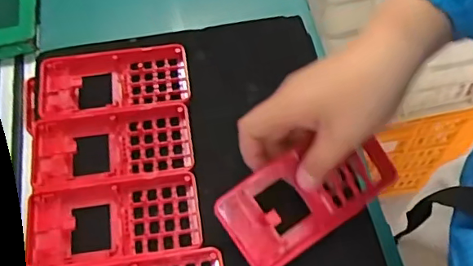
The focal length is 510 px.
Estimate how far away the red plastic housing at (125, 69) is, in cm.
43.4
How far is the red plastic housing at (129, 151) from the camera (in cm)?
40.1
